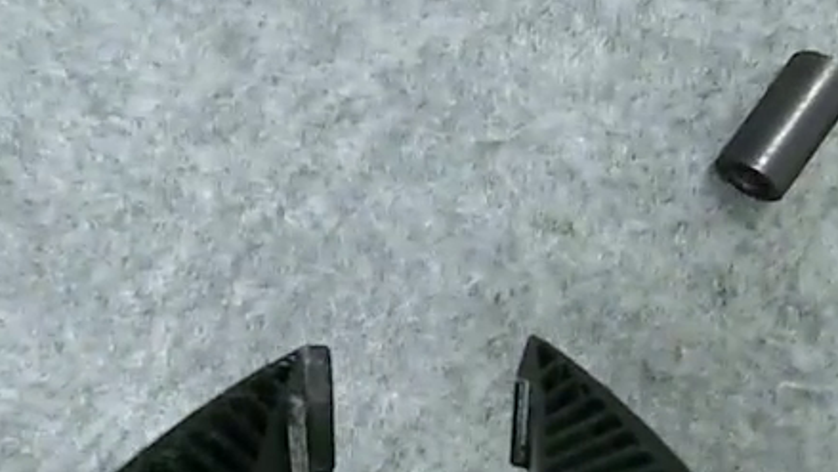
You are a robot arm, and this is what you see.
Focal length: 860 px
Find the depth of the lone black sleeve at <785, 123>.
0.19 m
